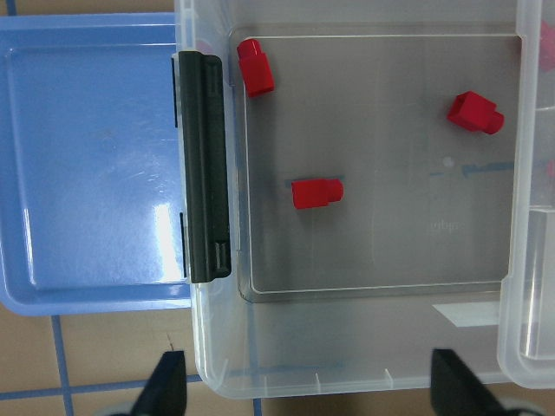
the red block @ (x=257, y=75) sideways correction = 4 centimetres to the left
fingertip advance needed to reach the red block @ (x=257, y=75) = 30 centimetres
